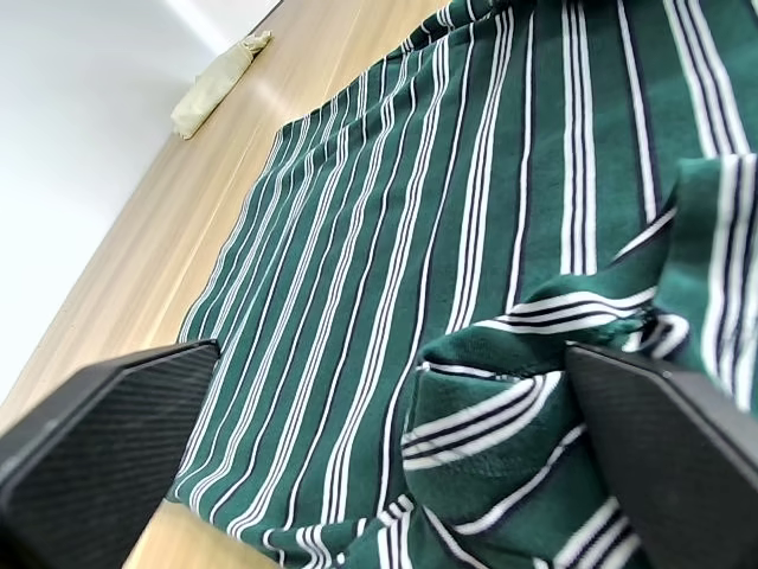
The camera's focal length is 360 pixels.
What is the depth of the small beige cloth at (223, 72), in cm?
58.5
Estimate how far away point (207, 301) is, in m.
0.279
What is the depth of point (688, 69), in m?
0.122
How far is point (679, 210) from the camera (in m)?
0.098
